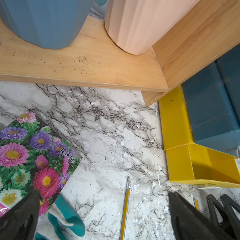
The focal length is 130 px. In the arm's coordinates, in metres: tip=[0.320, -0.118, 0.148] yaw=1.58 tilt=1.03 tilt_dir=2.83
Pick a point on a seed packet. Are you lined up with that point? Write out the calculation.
Seed packet: at (17, 158)
Spot straight below the gripper: (63, 197)
Gap right in the picture: about -0.068 m
Gap up in the picture: about 0.043 m
Picture right, in the arm's axes = (cos(yaw), sin(yaw)) = (cos(1.58), sin(1.58)) = (-0.009, 1.000)
Picture up, in the arm's axes = (-sin(yaw), cos(yaw)) = (-1.000, -0.009)
Move = gap right * picture right + gap up * picture up = -0.068 * (-0.009, 1.000) + 0.043 * (-1.000, -0.009) = (-0.042, -0.068) m
Target = tip + move = (0.320, -0.118) + (-0.042, -0.068) = (0.278, -0.186) m
Length of the move = sqrt((-0.042)^2 + (-0.068)^2) = 0.080 m
Lined up (within 0.02 m)? 0.080 >= 0.02, so no
